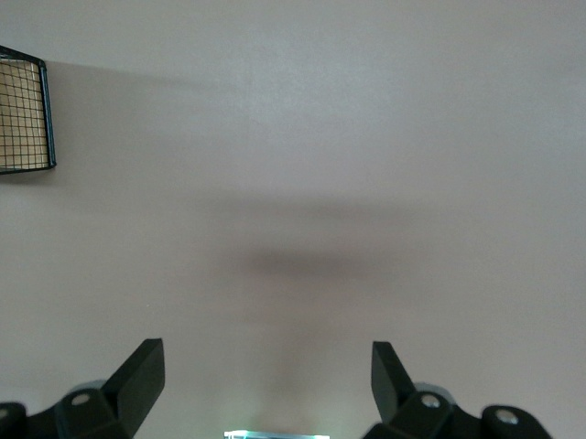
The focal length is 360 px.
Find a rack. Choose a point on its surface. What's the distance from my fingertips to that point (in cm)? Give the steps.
Where the fingertips would meet: pixel (272, 349), depth ≈ 16.4 cm
Rack: pixel (24, 114), depth ≈ 50.8 cm
Forward = object depth − fingertip depth = 50.8 − 16.4 = 34.4 cm
Right of the fingertips ≈ -38.2 cm
Down from the fingertips ≈ -21.4 cm
Distance = √(forward² + right² + down²) = √(34.4² + (-38.2)² + (-21.4)²) = 55.7 cm
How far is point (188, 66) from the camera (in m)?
0.515
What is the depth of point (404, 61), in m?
0.508
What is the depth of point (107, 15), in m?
0.502
